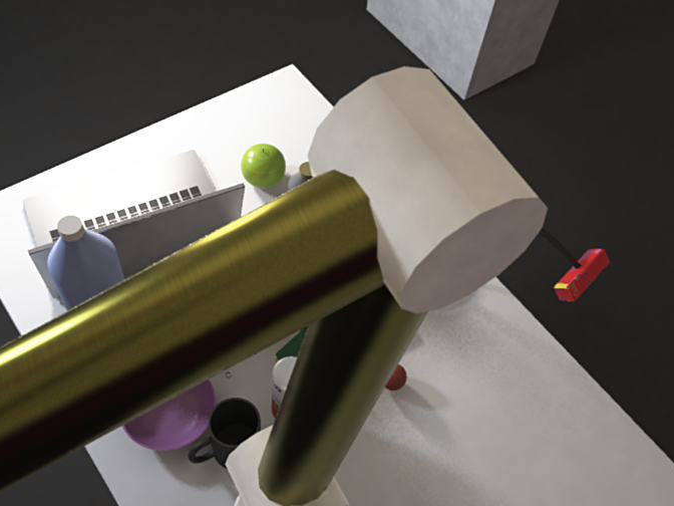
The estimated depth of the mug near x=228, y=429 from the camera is 111.0 cm.
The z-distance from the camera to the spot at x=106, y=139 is 232.5 cm.
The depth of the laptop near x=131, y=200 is 131.8 cm.
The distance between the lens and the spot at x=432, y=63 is 259.7 cm.
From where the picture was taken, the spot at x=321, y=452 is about 71.7 cm away.
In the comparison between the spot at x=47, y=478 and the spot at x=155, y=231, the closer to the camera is the spot at x=155, y=231.
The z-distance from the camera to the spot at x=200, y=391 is 112.6 cm.
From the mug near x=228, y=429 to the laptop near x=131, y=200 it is 45.9 cm.
